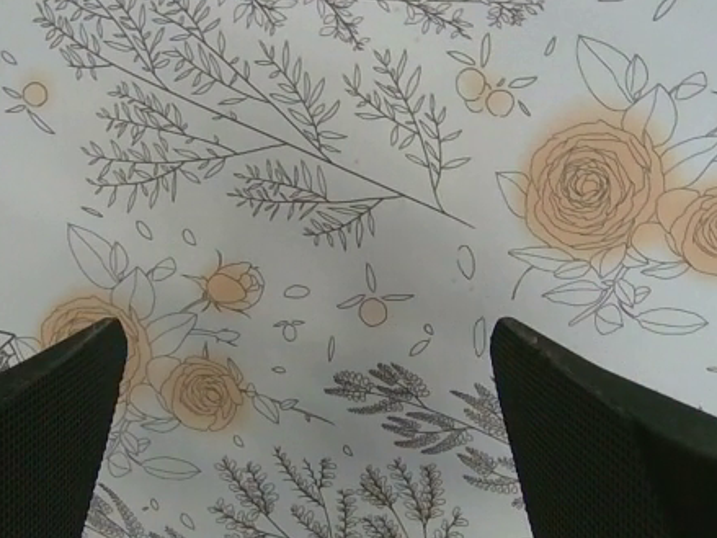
### Looking at this photo, what's the depth of the spot at column 201, row 326 in mm?
around 213 mm

### Does the spot at column 463, row 412 lie beyond 400 mm of the camera? Return a boolean.
false

### What distance is the spot at column 675, row 352 from the camera at in mm?
around 207 mm

### What's the camera's distance to the spot at column 392, row 206 in mm?
around 203 mm

### Given 99 mm, is the spot at column 340, row 90 nearer the camera than that? Return a boolean.
false

